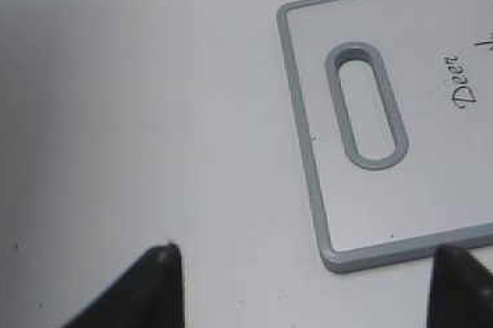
Question: Measured only along the gripper's pointing direction, how far away from the fingertips is the board located at 459,196? No need to be exact.
Answer: Close to 220 millimetres.

Question: left or right for the board located at 459,196
Answer: From what I can see, right.

